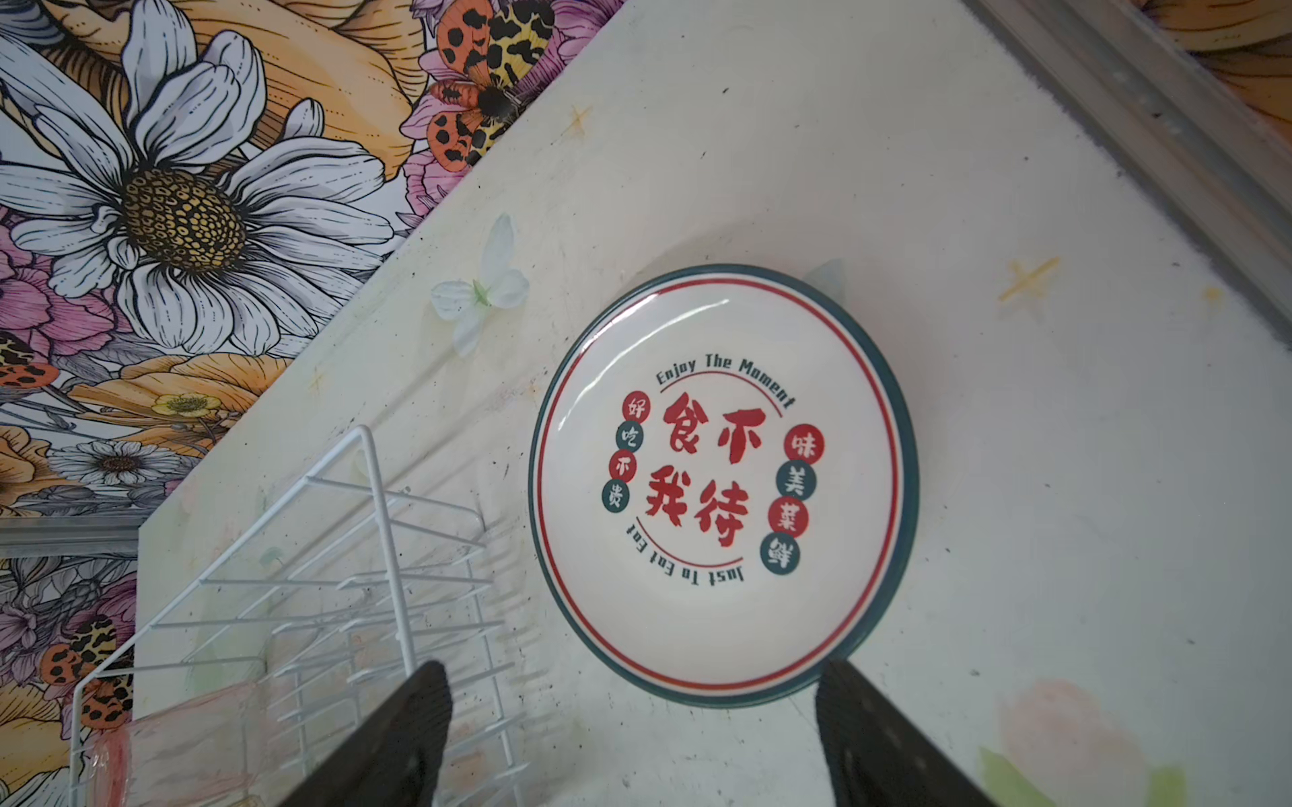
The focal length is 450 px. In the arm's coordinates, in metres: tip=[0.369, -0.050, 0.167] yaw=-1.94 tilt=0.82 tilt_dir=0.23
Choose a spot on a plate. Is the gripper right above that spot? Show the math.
Plate: pixel (724, 477)
Going straight down, the gripper lands at: (779, 591)
Error right in the image ~ -0.025 m
Error up in the image ~ 0.049 m
Image right, in the arm's axes = (cos(yaw), sin(yaw)) = (cos(-1.94), sin(-1.94)) = (-0.361, -0.933)
Image up, in the arm's axes = (-sin(yaw), cos(yaw)) = (0.933, -0.361)
Move = error right * image right + error up * image up = -0.025 * (-0.361, -0.933) + 0.049 * (0.933, -0.361) = (0.055, 0.006) m
New position = tip + move = (0.369, -0.050) + (0.055, 0.006) = (0.424, -0.044) m
Distance to move = sqrt(0.055**2 + 0.006**2) = 0.055 m
Lined up (within 0.02 m)? 0.055 >= 0.02, so no
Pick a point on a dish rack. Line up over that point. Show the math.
Dish rack: pixel (329, 603)
Going straight down, the gripper lands at: (779, 591)
Error right in the image ~ -0.418 m
Error up in the image ~ -0.040 m
Image right, in the arm's axes = (cos(yaw), sin(yaw)) = (cos(-1.94), sin(-1.94)) = (-0.361, -0.933)
Image up, in the arm's axes = (-sin(yaw), cos(yaw)) = (0.933, -0.361)
Move = error right * image right + error up * image up = -0.418 * (-0.361, -0.933) + (-0.040) * (0.933, -0.361) = (0.114, 0.404) m
New position = tip + move = (0.369, -0.050) + (0.114, 0.404) = (0.483, 0.354) m
Distance to move = sqrt(0.114**2 + 0.404**2) = 0.420 m
Lined up already (within 0.02 m)? 0.420 >= 0.02, so no
